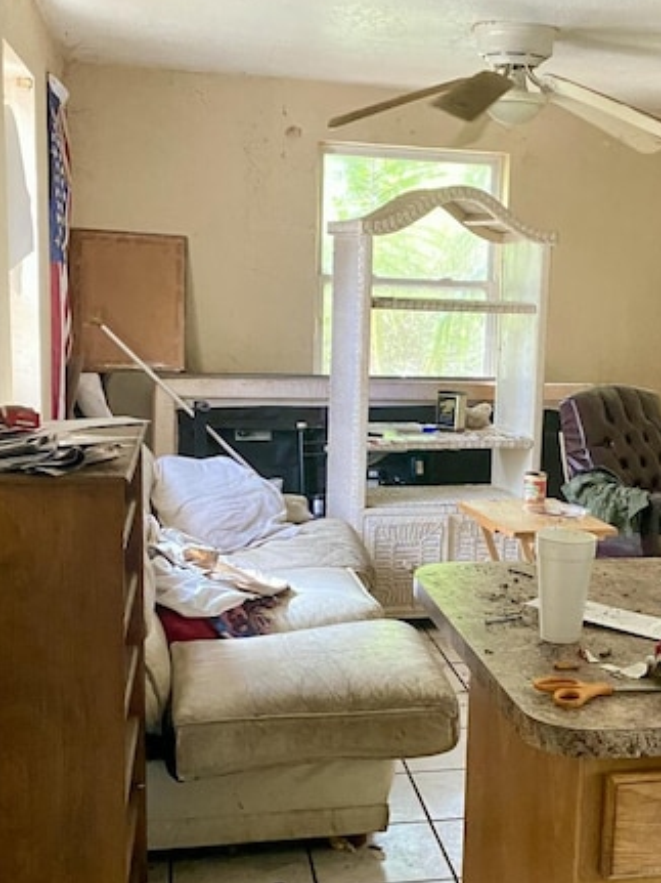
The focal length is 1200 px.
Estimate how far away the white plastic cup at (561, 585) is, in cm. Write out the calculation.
Edges: (564, 525), (564, 646)
Physical span ≈ 17.5 cm
Span in the image = 646 − 525 = 121 px
Distance = focal length × physical span / span in the image = 1200 × 17.5 / 121 = 173.6 cm
